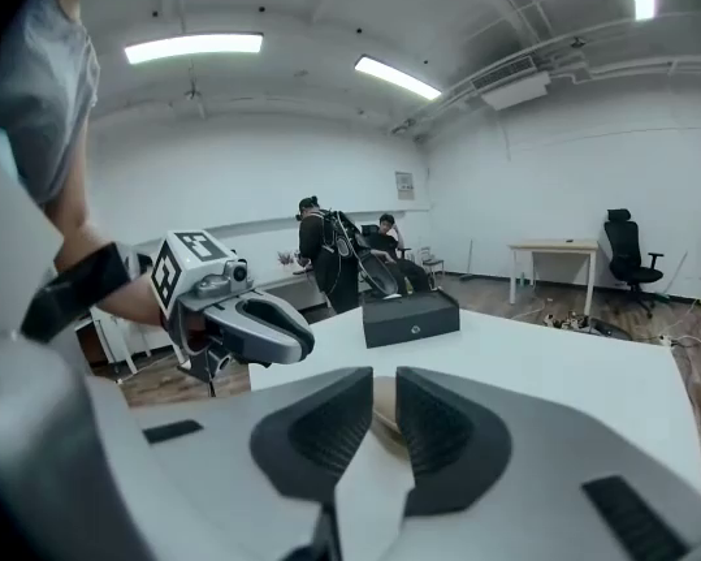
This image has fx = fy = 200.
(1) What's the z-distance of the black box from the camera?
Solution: Somewhere near 0.5m.
